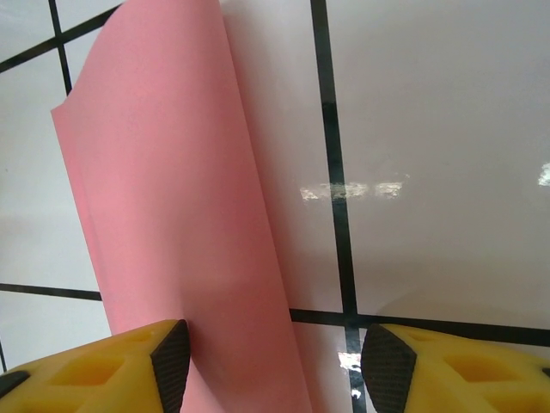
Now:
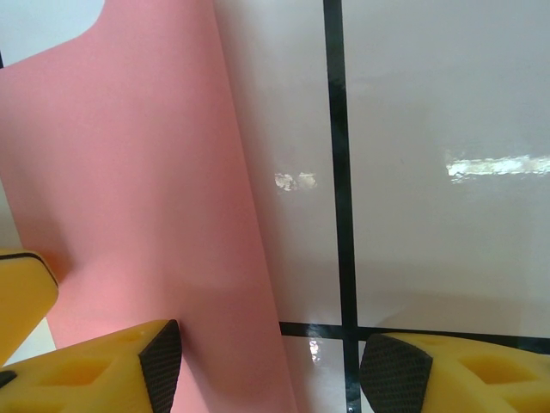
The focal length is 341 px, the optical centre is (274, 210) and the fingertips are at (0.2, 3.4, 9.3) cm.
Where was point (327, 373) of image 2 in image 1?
[332, 358]
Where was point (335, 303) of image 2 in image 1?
[336, 293]
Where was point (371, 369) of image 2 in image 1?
[369, 356]
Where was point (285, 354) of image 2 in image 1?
[296, 341]
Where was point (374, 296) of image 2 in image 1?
[371, 287]
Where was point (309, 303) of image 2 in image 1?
[314, 293]
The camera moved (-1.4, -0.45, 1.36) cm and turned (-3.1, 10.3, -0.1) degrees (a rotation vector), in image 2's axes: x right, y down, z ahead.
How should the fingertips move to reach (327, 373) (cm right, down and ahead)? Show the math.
Same point in image 1: (332, 358)
Lens distortion: small
Corrected for the turn = (332, 358) rotated by (3.1, -10.3, 0.1) degrees = (269, 335)
Parallax in x = 269 - 327 = -58 px
Pixels from centre = 269 - 274 = -5 px
Depth = (focal length × move right - pixels from centre × move ahead) / parallax = (341 × (-1.4) - (-5) × 1.36) / (-58) = (-477.4 - (-6.8)) / (-58) = -470.6 / (-58) = 8.1 cm
Right of the camera = (x - centre x) × depth / focal length = (327 - 274) × 8.1 / 341 = 1.3 cm
Down from the camera = (y - centre y) × depth / focal length = (373 - 210) × 8.1 / 341 = 3.9 cm
Offset = (right, down, depth) - fingertips = (1.3, 3.9, 8.1) - (0.2, 3.4, 9.3) = (1.1, 0.5, -1.2) cm
Between the fingers? yes
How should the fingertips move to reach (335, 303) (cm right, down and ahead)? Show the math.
Same point in image 1: (336, 293)
Lens distortion: small
Corrected for the turn = (336, 293) rotated by (3.1, -10.3, 0.1) degrees = (274, 273)
Parallax in x = 274 - 335 = -61 px
Pixels from centre = 274 - 274 = 0 px
Depth = (focal length × move right - pixels from centre × move ahead) / parallax = (341 × (-1.4) - 0 × 1.36) / (-61) = (-477.4 - 0) / (-61) = -477.4 / (-61) = 7.8 cm
Right of the camera = (x - centre x) × depth / focal length = (335 - 274) × 7.8 / 341 = 1.4 cm
Down from the camera = (y - centre y) × depth / focal length = (303 - 210) × 7.8 / 341 = 2.1 cm
Offset = (right, down, depth) - fingertips = (1.4, 2.1, 7.8) - (0.2, 3.4, 9.3) = (1.2, -1.3, -1.5) cm
Between the fingers? maybe
